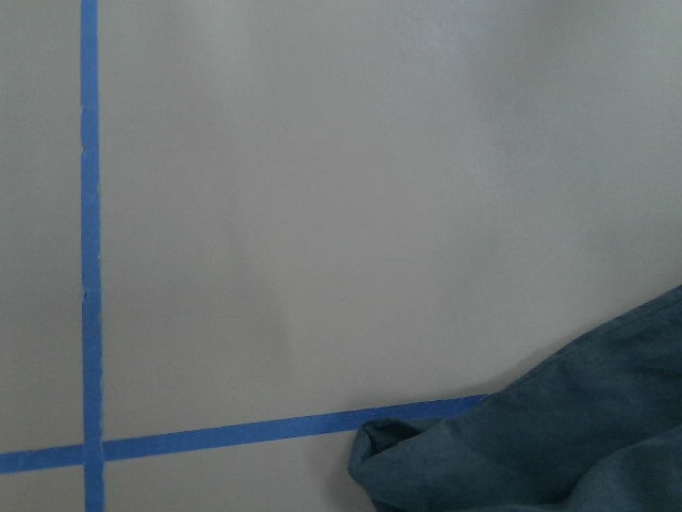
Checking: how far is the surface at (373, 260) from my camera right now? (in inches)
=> 11.2 in
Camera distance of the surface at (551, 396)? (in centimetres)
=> 26.6 cm
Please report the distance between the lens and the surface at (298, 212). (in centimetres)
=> 28.6 cm
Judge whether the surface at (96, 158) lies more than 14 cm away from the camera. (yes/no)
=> yes
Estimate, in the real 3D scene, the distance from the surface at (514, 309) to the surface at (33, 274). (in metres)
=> 0.268 m
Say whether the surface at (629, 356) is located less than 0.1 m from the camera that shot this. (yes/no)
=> no
